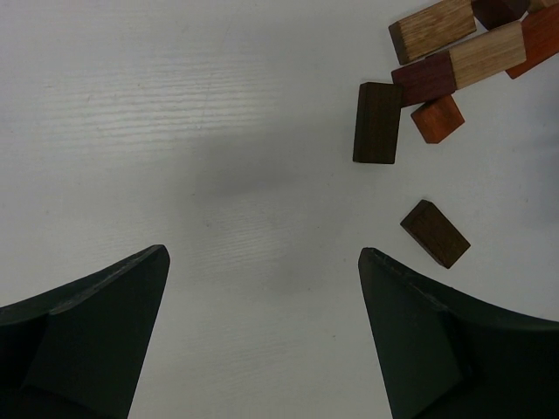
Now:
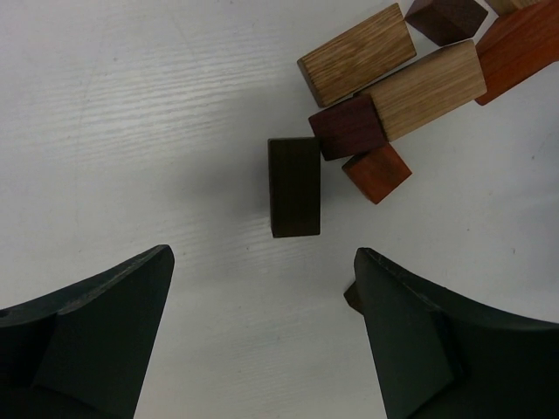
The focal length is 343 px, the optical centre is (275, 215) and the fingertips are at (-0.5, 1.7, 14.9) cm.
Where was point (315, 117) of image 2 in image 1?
[397, 71]
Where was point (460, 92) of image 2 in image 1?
[509, 58]
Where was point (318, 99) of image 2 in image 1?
[401, 57]
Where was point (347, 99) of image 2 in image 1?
[425, 58]
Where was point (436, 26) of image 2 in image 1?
[491, 11]
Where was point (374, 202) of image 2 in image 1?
[435, 142]
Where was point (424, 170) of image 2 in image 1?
[469, 123]
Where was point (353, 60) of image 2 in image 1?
[433, 28]
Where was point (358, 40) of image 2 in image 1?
[439, 13]
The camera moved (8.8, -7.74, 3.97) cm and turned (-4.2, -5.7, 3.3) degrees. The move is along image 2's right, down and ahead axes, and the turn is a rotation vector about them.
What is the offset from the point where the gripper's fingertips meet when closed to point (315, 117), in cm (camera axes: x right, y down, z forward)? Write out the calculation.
In image 1: (397, 71)
Lens distortion: small
Corrected for the turn = (397, 71) rotated by (4.2, 5.7, -3.3) degrees = (432, 25)
Parallax in x = 432 - 315 = 117 px
Pixels from centre = 432 - 275 = 157 px
Depth = (focal length * move right - pixels from centre * move ahead) / parallax = (343 * 8.8 - 157 * 3.97) / 117 = (3018.4 - 623.29) / 117 = 2395.11 / 117 = 20.5 cm
Right of the camera = (x - centre x) * depth / focal length = (315 - 275) * 20.5 / 343 = 2.4 cm
Down from the camera = (y - centre y) * depth / focal length = (117 - 215) * 20.5 / 343 = -5.9 cm
From the fingertips = (right, down, depth) - fingertips = (2.4, -5.9, 20.5) - (-0.5, 1.7, 14.9) = (2.9, -7.6, 5.6) cm
If I closed now, would that point be between the fingertips? no
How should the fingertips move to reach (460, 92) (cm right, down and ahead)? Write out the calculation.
In image 1: (509, 58)
Lens distortion: small
Corrected for the turn = (509, 58) rotated by (4.2, 5.7, -3.3) degrees = (562, -4)
Parallax in x = 562 - 460 = 102 px
Pixels from centre = 562 - 275 = 287 px
Depth = (focal length * move right - pixels from centre * move ahead) / parallax = (343 * 8.8 - 287 * 3.97) / 102 = (3018.4 - 1139.39) / 102 = 1879.01 / 102 = 18.4 cm
Right of the camera ≈ 10.1 cm
Down from the camera ≈ -6.7 cm
From the fingertips = (right, down, depth) - fingertips = (10.1, -6.7, 18.4) - (-0.5, 1.7, 14.9) = (10.6, -8.4, 3.5) cm
If I closed now, would that point be between the fingertips? no
